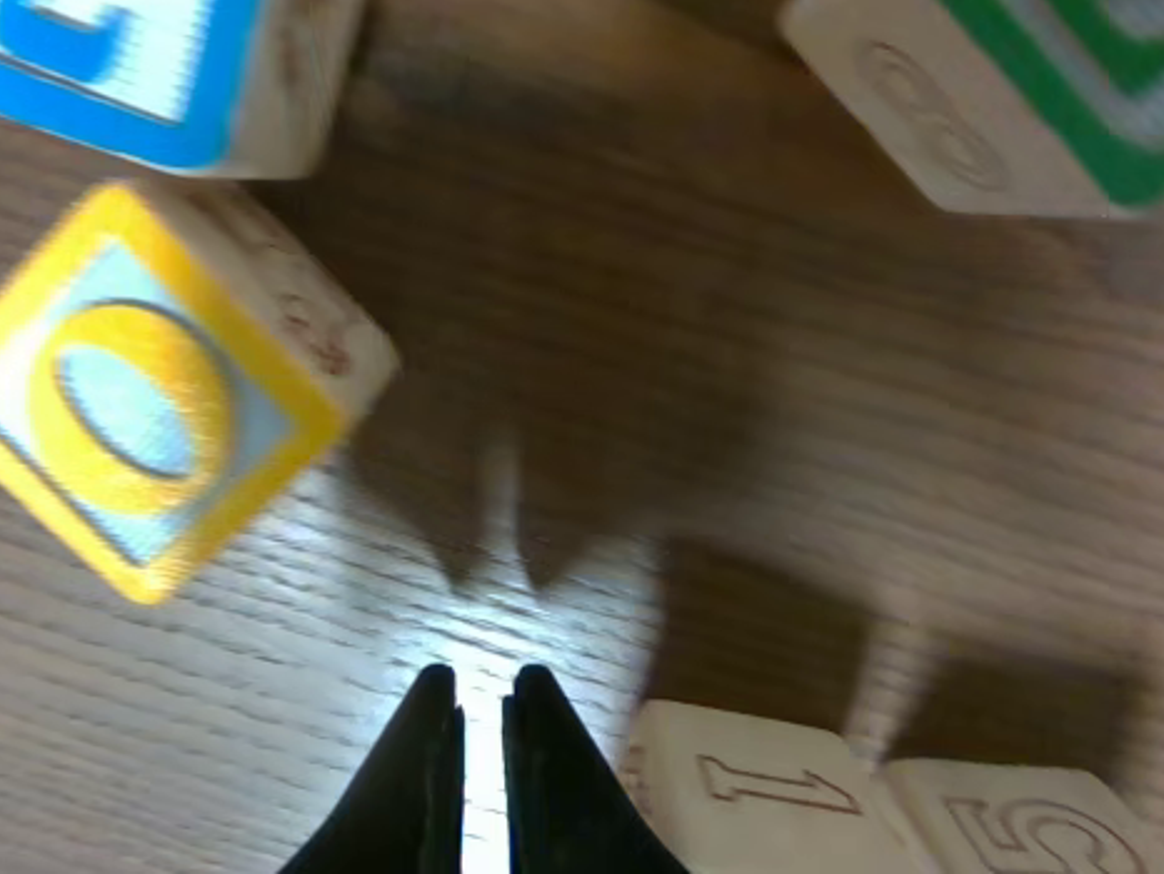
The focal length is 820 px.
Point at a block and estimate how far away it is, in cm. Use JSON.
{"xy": [166, 365], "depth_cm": 7.2}
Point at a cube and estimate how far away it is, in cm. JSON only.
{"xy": [178, 71], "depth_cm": 6.5}
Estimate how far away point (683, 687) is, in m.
0.11
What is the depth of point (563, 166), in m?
0.09
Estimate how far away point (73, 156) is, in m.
0.10
